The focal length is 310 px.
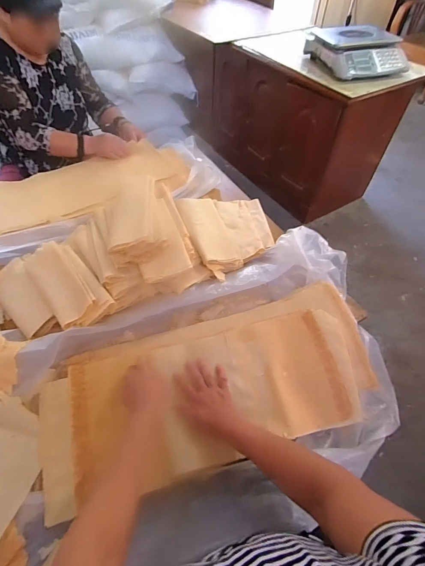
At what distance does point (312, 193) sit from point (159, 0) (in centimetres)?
135.8

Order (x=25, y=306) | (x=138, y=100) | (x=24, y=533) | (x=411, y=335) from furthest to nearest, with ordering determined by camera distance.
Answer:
(x=138, y=100) > (x=411, y=335) > (x=25, y=306) > (x=24, y=533)

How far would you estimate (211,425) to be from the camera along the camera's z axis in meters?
0.645

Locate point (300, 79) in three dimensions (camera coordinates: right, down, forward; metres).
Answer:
(0.385, -0.893, 1.366)

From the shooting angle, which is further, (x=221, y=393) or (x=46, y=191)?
(x=46, y=191)

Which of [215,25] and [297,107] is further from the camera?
[215,25]

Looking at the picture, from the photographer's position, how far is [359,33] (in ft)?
4.343

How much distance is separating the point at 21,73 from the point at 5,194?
0.435 metres

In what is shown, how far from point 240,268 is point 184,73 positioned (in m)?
1.750

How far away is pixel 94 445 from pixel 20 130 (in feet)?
3.612

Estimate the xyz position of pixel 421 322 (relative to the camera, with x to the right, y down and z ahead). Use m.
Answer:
(0.900, 0.171, 1.340)

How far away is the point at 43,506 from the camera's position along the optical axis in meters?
0.556

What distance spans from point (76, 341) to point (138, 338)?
0.144 meters

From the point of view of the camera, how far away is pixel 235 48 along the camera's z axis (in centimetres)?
165.0

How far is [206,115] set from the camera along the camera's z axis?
211.9 centimetres

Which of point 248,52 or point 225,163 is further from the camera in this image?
point 225,163

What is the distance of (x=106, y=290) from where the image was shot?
730 millimetres

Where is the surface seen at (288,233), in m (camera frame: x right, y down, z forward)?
(0.212, -0.139, 0.864)

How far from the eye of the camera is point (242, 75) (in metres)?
1.724

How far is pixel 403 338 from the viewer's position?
1.303 m

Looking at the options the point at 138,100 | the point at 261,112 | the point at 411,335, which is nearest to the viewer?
the point at 411,335

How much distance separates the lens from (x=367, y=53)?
1302 mm

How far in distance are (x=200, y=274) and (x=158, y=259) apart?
13.6 cm
